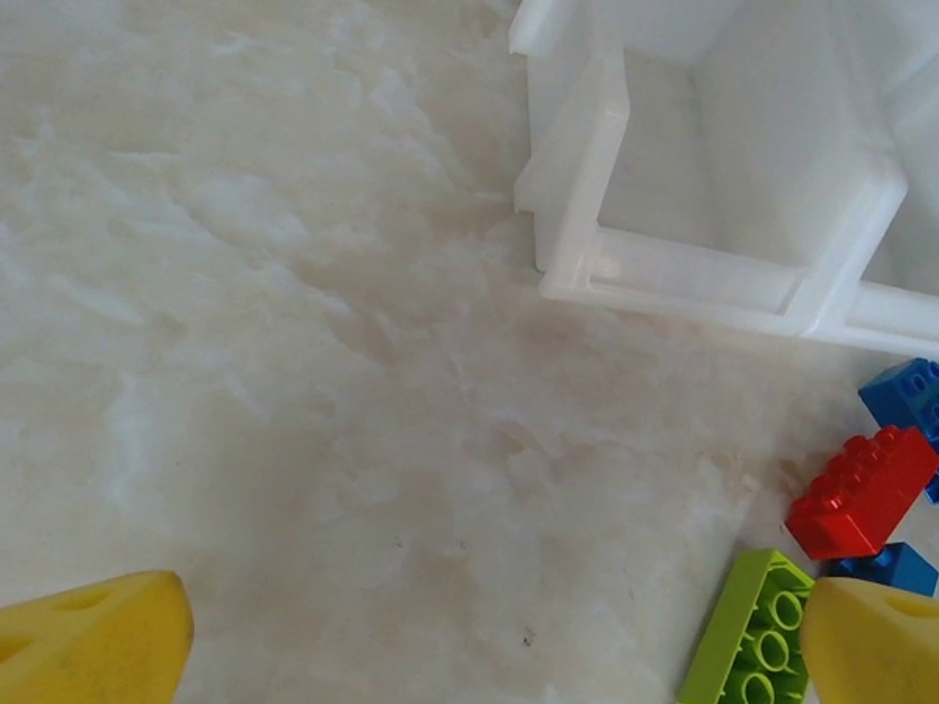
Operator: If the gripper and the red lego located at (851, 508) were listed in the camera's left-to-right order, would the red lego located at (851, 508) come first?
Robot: No
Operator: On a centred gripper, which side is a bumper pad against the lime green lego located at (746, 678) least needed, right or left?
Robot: Left
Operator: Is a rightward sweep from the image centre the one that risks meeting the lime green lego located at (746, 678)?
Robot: Yes
